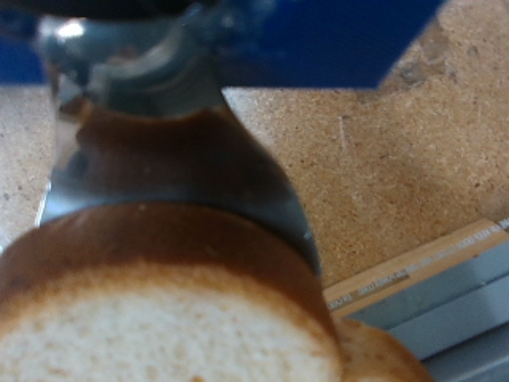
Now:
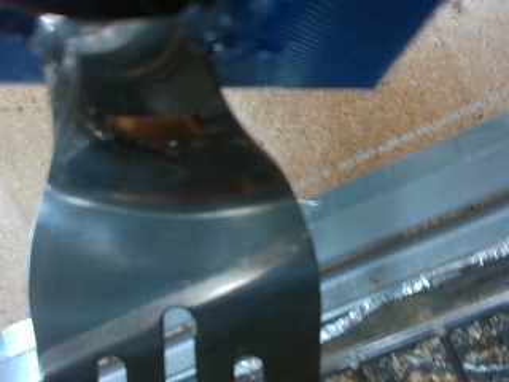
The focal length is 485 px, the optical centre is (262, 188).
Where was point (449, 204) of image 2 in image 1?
[468, 329]
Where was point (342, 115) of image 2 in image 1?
[343, 189]
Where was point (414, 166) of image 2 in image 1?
[433, 292]
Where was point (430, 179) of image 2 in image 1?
[449, 305]
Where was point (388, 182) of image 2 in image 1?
[409, 308]
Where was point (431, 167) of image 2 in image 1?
[450, 294]
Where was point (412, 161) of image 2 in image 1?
[431, 287]
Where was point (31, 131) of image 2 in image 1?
[20, 218]
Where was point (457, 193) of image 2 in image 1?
[475, 319]
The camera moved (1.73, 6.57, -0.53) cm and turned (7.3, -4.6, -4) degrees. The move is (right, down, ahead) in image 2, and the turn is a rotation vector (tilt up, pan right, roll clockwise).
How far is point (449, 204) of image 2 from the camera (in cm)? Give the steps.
Same point in image 1: (468, 329)
Lens distortion: small
With the camera's turn undone = (468, 329) rotated by (-7.3, 4.6, 4) degrees = (514, 423)
Shift in y = 423 − 204 = 219 px
Pixels from centre = 423 − 188 = 235 px
Depth = (focal length × move down − pixels from centre × move ahead) ÷ shift = (485 × 6.57 − 235 × (-0.53)) ÷ 219 = (3186.45 − (-124.55)) ÷ 219 = 3311 ÷ 219 = 15.1 cm
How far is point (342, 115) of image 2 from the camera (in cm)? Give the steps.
Same point in image 1: (343, 189)
Lens distortion: small
With the camera's turn undone = (343, 189) rotated by (-7.3, 4.6, 4) degrees = (382, 259)
Shift in y = 259 − 115 = 144 px
Pixels from centre = 259 − 188 = 71 px
Depth = (focal length × move down − pixels from centre × move ahead) ÷ shift = (485 × 6.57 − 71 × (-0.53)) ÷ 144 = (3186.45 − (-37.63)) ÷ 144 = 3224.08 ÷ 144 = 22.4 cm
